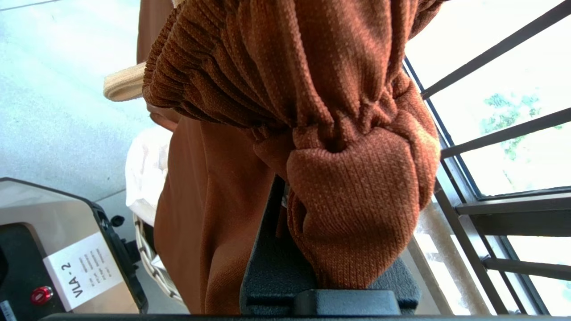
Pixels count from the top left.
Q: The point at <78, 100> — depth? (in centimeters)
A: 83.2
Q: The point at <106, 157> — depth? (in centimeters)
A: 80.6
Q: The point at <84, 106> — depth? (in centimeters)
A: 83.0
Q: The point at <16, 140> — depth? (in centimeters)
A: 77.1
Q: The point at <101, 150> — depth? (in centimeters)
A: 80.8
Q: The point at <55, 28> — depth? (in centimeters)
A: 87.6
